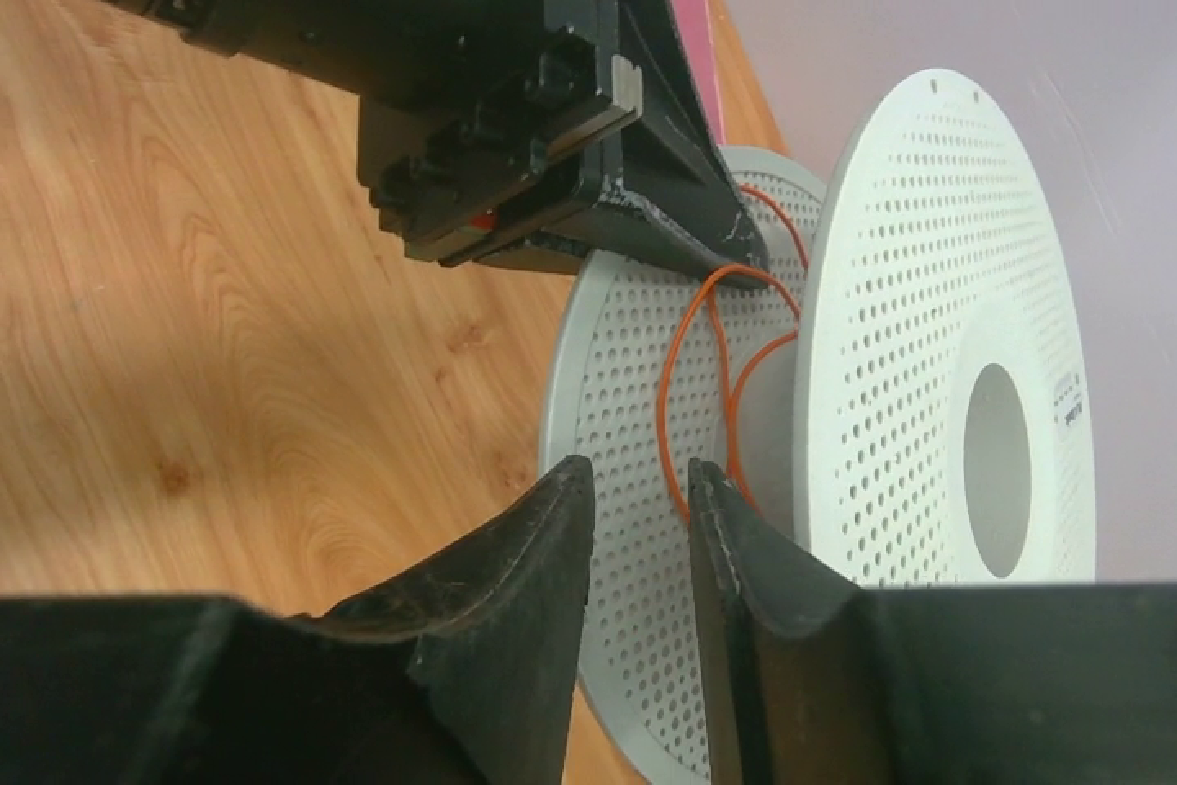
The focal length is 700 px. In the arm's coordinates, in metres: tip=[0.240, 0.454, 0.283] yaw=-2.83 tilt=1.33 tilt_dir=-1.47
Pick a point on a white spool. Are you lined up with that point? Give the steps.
White spool: at (639, 663)
Spot straight below the gripper: (641, 473)
Offset right in the image: about 0.018 m
Offset up in the image: about -0.037 m
Image right, in the arm's axes = (cos(yaw), sin(yaw)) = (cos(-2.83), sin(-2.83)) = (-0.952, -0.307)
Image up, in the arm's axes = (-sin(yaw), cos(yaw)) = (0.307, -0.952)
Move = offset right * image right + offset up * image up = 0.018 * (-0.952, -0.307) + (-0.037) * (0.307, -0.952) = (-0.028, 0.030) m
Goal = tip + move = (0.240, 0.454) + (-0.028, 0.030) = (0.212, 0.484) m
Length of the move = sqrt((-0.028)^2 + 0.030^2) = 0.041 m
Lined up (within 0.02 m)? 0.041 >= 0.02, so no
